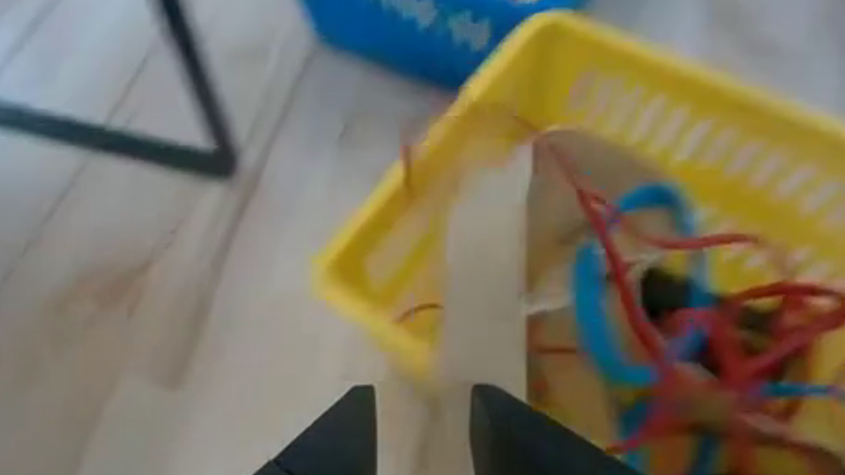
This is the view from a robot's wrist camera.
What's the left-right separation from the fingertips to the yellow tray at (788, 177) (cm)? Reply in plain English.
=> The lateral move that lines the hand up with the yellow tray is 10.3 centimeters right.
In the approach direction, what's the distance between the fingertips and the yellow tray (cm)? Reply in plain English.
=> Depth-wise, along the approach, the yellow tray lies in front of the fingers by 6.7 centimeters.
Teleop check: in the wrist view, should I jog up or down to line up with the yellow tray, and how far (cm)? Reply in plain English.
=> Seen from the wrist camera, the yellow tray sits off the gripper axis vertically, at 3.3 centimeters up.
